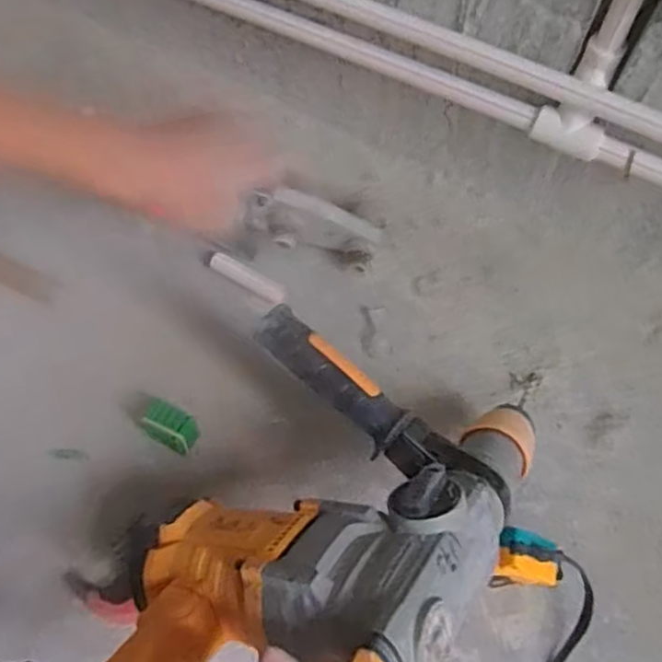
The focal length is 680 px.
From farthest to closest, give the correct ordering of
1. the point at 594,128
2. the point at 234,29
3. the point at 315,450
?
1. the point at 234,29
2. the point at 315,450
3. the point at 594,128

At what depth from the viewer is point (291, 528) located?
446 millimetres

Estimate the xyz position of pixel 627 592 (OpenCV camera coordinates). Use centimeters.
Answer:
(25.3, 22.2, 58.0)

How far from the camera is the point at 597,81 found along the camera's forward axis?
20.67 inches

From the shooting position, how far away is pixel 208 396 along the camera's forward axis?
2.149 feet

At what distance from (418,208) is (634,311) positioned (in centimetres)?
24.3

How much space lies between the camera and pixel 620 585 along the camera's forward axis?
0.58 meters

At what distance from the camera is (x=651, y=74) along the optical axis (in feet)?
1.63

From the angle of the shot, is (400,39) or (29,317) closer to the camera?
(400,39)

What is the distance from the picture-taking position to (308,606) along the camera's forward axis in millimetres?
395

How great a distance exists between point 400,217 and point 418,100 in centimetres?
12.9

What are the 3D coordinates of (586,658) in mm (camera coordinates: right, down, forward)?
(208, 265, 555)

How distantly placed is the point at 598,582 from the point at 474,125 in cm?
41.9

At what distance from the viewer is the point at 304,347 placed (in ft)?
1.67

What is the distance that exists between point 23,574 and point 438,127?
0.54 m

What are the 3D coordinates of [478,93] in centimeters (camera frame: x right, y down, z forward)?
(12.7, -20.4, 57.3)

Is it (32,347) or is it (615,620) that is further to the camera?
(32,347)

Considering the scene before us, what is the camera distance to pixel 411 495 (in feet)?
1.43

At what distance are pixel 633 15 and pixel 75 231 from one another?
55.9 centimetres

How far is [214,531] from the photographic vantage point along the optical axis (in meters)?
0.47

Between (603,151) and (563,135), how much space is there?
3.5 cm

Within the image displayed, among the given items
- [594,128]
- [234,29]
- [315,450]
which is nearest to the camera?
[594,128]

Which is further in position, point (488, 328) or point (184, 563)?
point (488, 328)
